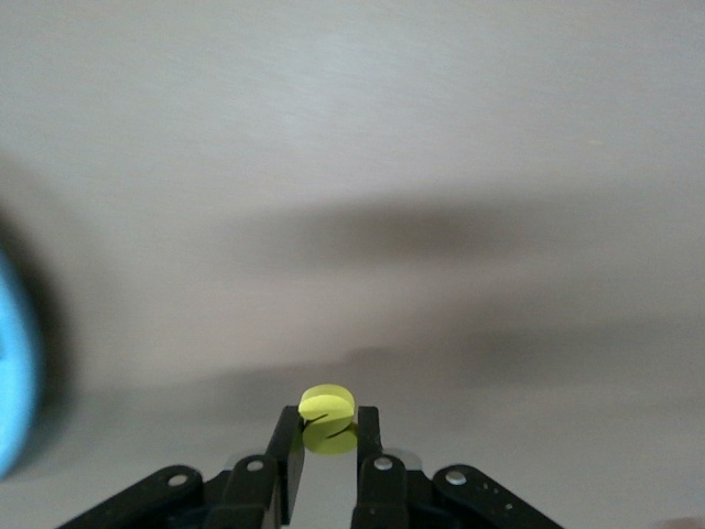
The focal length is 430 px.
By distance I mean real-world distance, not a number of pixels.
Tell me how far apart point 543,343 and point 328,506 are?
144 millimetres

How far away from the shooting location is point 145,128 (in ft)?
0.616

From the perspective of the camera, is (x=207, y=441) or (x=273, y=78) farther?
(x=207, y=441)

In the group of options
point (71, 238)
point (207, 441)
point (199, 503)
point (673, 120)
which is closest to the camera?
point (199, 503)

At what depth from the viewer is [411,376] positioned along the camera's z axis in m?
0.210

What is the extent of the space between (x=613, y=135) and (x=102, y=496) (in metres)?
0.318

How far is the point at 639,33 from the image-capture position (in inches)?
6.57

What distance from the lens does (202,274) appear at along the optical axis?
203 millimetres

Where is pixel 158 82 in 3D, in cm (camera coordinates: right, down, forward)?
(-8.5, -8.1, 18.2)

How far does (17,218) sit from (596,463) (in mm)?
309

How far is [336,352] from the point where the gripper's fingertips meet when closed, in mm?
50

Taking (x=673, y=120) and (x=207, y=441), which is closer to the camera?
(x=673, y=120)

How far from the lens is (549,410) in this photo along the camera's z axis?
0.210 m

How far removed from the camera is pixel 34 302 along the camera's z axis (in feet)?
0.692

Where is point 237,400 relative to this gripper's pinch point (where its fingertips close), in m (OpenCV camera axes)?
(-0.051, 0.005, 0.055)

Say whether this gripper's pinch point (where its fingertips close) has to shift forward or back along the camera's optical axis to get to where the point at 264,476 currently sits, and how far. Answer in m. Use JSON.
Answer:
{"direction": "back", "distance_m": 0.052}

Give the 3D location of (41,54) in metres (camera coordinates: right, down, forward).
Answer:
(-0.135, -0.092, 0.183)

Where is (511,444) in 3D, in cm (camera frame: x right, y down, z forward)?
(7.9, 8.9, 21.6)

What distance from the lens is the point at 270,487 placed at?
0.107m

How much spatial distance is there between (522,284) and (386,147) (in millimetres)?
88

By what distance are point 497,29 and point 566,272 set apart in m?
0.108

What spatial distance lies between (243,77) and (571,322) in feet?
0.599

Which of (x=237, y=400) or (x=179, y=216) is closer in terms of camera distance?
(x=179, y=216)

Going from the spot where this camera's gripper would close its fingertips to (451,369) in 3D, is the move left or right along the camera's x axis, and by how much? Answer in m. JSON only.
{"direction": "right", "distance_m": 0.057}

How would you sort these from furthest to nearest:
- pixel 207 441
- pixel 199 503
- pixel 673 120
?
pixel 207 441, pixel 673 120, pixel 199 503

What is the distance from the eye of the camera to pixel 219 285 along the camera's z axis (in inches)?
8.03

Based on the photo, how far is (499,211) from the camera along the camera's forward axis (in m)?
0.187
